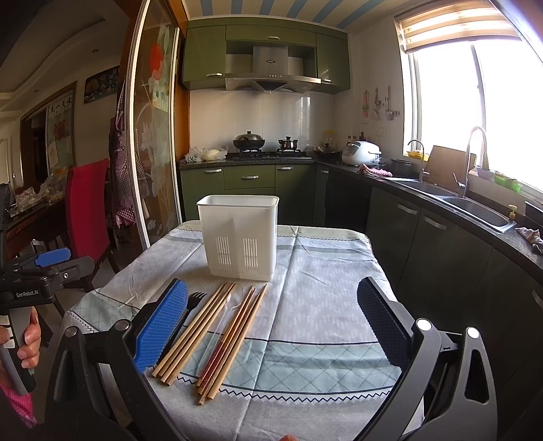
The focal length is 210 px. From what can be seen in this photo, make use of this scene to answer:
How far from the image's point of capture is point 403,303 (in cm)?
85.4

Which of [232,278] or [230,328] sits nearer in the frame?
[230,328]

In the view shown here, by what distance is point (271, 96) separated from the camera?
206.6cm

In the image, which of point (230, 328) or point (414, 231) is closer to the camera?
point (230, 328)

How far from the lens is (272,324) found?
30.1 centimetres

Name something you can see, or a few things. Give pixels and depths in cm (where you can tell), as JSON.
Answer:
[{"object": "white slotted utensil holder", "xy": [239, 241], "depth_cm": 37.1}, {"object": "black fork", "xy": [194, 302], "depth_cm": 33.2}, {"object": "clear plastic spoon", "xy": [219, 328]}, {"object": "cloth-covered table", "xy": [322, 271], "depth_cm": 42.8}, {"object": "sink", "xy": [475, 210]}]

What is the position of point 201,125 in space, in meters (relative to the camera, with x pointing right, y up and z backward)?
(-0.763, 1.100, -2.052)

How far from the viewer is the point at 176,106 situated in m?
1.551

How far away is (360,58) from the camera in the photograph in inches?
60.27

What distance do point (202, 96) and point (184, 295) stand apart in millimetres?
2442

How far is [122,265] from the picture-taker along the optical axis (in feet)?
5.147

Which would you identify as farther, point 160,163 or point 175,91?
point 175,91

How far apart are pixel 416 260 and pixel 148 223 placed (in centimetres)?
140.2

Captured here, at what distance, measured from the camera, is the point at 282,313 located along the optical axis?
0.320 metres

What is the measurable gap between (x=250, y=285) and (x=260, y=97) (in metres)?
2.266

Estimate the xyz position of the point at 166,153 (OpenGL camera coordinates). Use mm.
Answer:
(-798, 544, -1419)

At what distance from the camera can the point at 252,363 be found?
0.234 m

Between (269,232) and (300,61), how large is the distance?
2.523 metres
